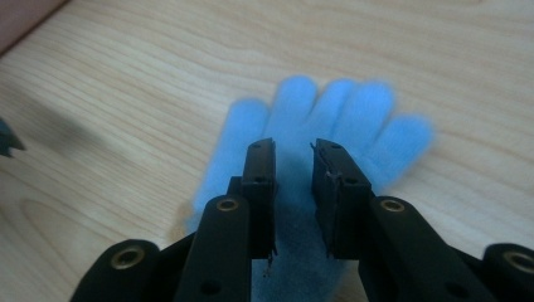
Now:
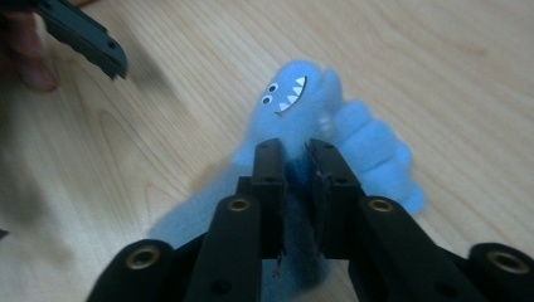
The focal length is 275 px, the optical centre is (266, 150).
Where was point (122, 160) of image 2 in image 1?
[68, 249]
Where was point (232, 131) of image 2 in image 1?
[185, 162]
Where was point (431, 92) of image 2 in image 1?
[377, 37]
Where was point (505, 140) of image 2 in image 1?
[470, 56]
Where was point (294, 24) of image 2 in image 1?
[209, 22]
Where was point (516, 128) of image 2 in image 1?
[475, 40]
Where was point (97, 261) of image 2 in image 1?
out of view
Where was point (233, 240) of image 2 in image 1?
on the gripper
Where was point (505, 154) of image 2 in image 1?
[476, 69]
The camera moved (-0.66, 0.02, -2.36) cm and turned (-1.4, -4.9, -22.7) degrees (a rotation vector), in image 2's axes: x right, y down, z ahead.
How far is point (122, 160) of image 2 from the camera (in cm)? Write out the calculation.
In image 1: (68, 249)
Lens distortion: small
With the camera's turn undone = (68, 249) rotated by (1.4, 4.9, 22.7) degrees = (82, 162)
Shift in x = 82 - 122 = -40 px
Pixels from centre = 82 - 266 = -184 px
Depth = (focal length · move right - pixels from centre · move ahead) / shift = (275 · (-0.66) - (-184) · (-2.36)) / (-40) = (-181.5 - 434.24) / (-40) = -615.74 / (-40) = 15.4 cm
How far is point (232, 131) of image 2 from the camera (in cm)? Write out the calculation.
In image 1: (185, 162)
Lens distortion: small
With the camera's turn undone = (185, 162) rotated by (1.4, 4.9, 22.7) degrees = (212, 128)
Shift in x = 212 - 232 = -20 px
Pixels from centre = 212 - 266 = -54 px
Depth = (focal length · move right - pixels from centre · move ahead) / shift = (275 · (-0.66) - (-54) · (-2.36)) / (-20) = (-181.5 - 127.44) / (-20) = -308.94 / (-20) = 15.4 cm
